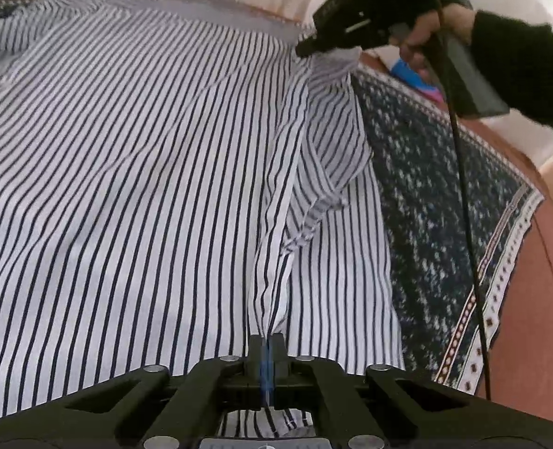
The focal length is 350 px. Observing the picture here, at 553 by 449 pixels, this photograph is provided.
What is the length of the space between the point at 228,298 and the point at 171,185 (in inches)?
3.37

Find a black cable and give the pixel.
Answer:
(464, 204)

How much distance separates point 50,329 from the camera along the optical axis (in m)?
0.148

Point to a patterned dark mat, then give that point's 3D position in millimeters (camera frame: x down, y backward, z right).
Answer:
(436, 205), at (-25, -358, 178)

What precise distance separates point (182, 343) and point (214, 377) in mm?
95

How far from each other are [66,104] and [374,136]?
1.017 feet

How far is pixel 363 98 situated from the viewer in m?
0.411

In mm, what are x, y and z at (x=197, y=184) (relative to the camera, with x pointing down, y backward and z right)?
(-28, -233, -54)

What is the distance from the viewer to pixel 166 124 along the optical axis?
0.252 m

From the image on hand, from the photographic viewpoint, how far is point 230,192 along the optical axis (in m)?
0.239

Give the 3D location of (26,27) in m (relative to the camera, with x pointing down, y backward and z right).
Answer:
(-0.205, -0.235, -0.240)

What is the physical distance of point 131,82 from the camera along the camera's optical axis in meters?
0.261

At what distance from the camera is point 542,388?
30.0 cm

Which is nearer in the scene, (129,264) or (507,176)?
(129,264)

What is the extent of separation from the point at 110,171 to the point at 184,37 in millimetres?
203

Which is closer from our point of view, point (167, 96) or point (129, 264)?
point (129, 264)

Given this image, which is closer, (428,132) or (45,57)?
(45,57)

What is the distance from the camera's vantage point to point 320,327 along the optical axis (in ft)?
0.712

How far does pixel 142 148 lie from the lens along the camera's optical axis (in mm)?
231
